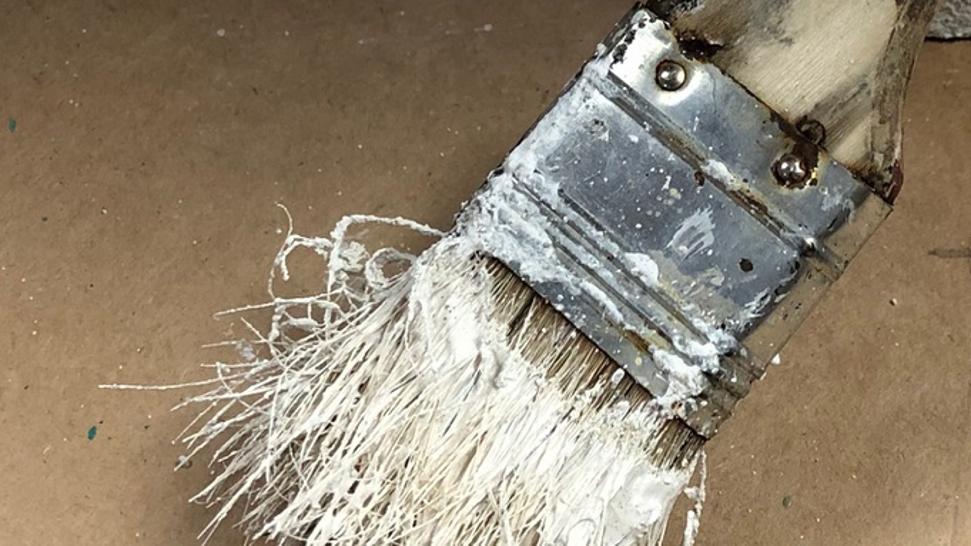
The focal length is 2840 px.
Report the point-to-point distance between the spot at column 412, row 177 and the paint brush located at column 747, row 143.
about 7.7 centimeters
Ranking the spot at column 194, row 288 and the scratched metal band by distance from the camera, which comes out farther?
the spot at column 194, row 288
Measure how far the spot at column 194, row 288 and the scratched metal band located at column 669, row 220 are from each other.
about 8.3 centimeters
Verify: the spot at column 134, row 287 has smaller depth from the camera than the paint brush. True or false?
false
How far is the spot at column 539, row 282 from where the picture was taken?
about 31.2 centimeters
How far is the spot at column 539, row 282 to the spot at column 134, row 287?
about 7.6 centimeters
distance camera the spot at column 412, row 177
about 37.7 centimeters
